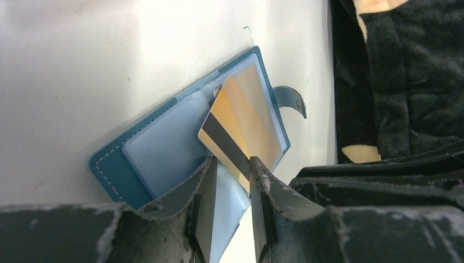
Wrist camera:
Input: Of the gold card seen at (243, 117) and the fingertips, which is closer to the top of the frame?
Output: The gold card seen at (243, 117) is closer to the top edge than the fingertips.
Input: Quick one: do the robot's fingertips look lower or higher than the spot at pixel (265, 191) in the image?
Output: The robot's fingertips are higher in the image.
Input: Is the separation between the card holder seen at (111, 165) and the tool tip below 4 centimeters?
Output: No
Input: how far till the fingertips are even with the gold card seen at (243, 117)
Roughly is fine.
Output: Estimated 4 centimeters.
